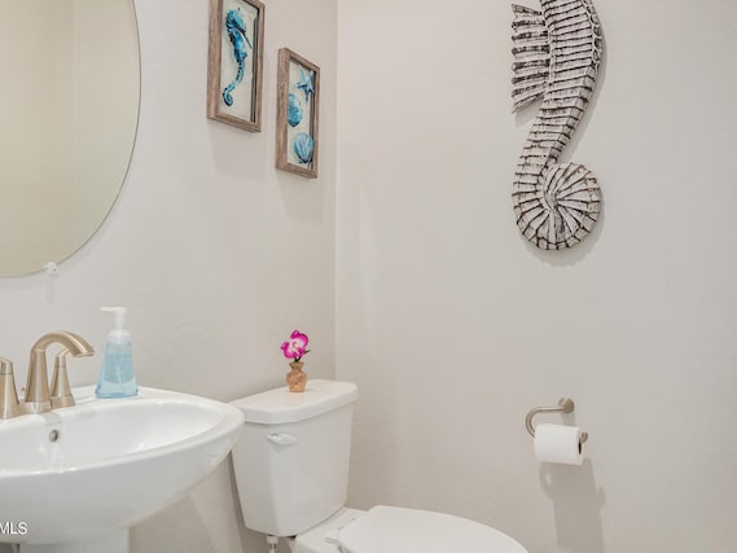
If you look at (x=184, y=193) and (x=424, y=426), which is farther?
(x=424, y=426)

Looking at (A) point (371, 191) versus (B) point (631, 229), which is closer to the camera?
(B) point (631, 229)

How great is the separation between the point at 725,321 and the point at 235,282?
132cm

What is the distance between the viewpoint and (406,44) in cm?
203

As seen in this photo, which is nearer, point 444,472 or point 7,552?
point 7,552

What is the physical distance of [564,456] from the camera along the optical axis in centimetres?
160

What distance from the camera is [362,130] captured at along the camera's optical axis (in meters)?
2.11

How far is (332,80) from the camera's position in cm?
213

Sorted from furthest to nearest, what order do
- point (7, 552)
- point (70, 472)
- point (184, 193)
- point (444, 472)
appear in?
1. point (444, 472)
2. point (184, 193)
3. point (7, 552)
4. point (70, 472)

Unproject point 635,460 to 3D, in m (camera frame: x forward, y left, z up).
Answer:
(1.66, -0.75, -0.51)

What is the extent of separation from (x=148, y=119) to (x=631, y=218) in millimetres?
1318

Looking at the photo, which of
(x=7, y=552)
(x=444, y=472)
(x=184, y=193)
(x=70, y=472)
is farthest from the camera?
(x=444, y=472)

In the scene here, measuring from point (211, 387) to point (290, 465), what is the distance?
297 mm

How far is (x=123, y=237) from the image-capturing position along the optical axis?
52.4 inches

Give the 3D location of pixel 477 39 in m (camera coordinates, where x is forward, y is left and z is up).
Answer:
(1.91, -0.35, 0.77)

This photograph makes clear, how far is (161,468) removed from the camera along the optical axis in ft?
2.72

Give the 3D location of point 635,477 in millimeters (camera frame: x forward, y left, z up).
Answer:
(1659, -745, -561)

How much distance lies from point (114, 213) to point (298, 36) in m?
0.95

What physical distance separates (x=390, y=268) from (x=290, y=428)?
0.74 meters

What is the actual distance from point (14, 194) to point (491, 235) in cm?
132

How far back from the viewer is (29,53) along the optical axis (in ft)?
3.77

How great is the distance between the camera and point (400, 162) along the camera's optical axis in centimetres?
203

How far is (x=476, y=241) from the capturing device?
1898 millimetres
